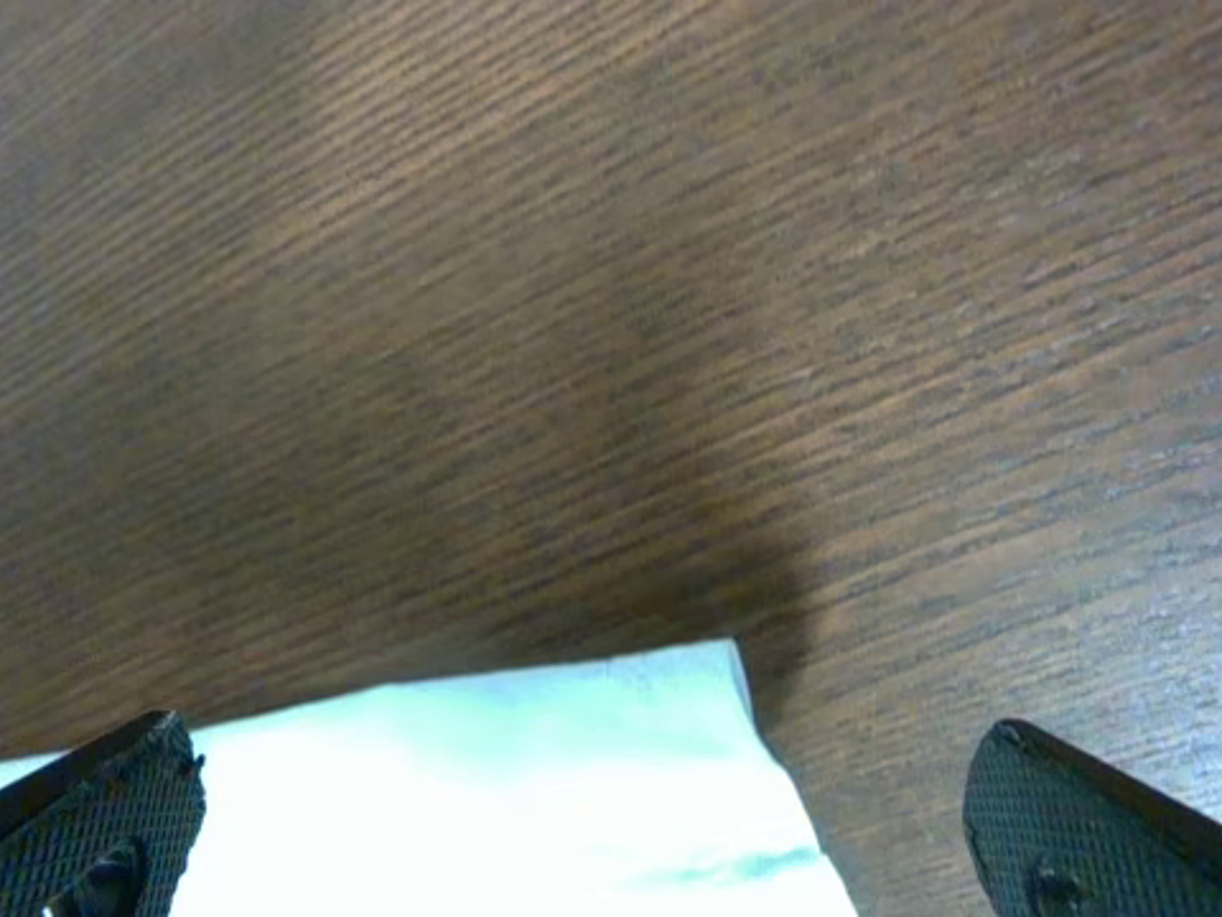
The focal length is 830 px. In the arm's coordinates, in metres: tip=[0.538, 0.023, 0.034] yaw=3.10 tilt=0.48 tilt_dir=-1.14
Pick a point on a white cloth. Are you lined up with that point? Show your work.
White cloth: pixel (558, 788)
Going straight down, the gripper lands at: (638, 670)
Offset right in the image ≈ -0.013 m
Offset up in the image ≈ -0.021 m
Image right, in the arm's axes = (cos(yaw), sin(yaw)) = (cos(3.10), sin(3.10)) = (-0.999, 0.042)
Image up, in the arm's axes = (-sin(yaw), cos(yaw)) = (-0.042, -0.999)
Move = offset right × image right + offset up × image up = -0.013 × (-0.999, 0.042) + (-0.021) × (-0.042, -0.999) = (0.014, 0.020) m
New position = tip + move = (0.538, 0.023) + (0.014, 0.020) = (0.552, 0.043) m
Length of the move = √(0.014² + 0.020²) = 0.024 m
Lined up (within 0.02 m)? 0.024 ≥ 0.02, so no
